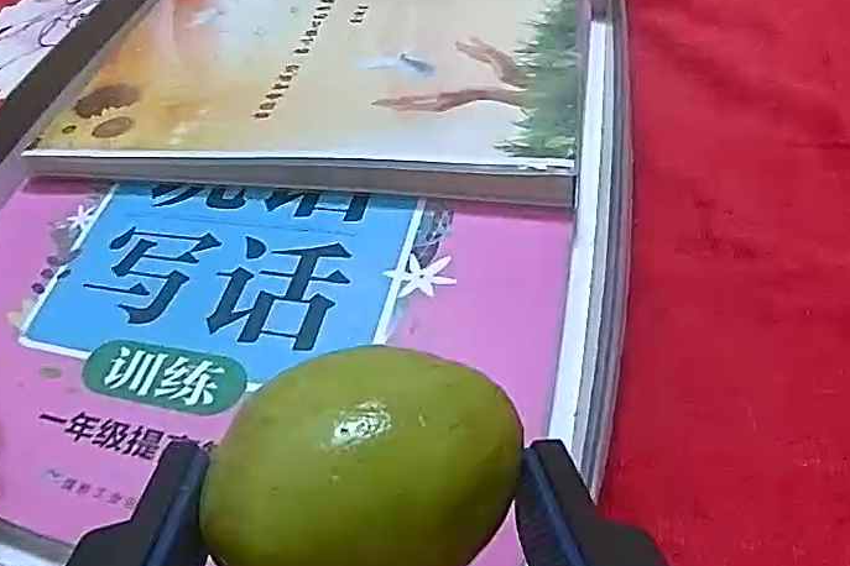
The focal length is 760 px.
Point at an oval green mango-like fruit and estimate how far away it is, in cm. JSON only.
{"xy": [364, 483], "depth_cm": 9.8}
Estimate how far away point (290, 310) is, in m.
0.215
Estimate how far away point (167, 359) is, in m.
0.210
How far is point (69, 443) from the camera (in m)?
0.193
